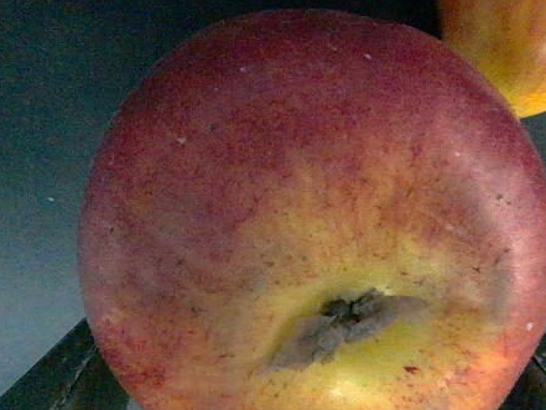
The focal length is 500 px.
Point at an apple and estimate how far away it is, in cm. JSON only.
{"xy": [321, 243], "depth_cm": 5.9}
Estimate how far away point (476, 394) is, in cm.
6.6
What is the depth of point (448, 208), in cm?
6.0
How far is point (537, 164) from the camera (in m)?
0.068
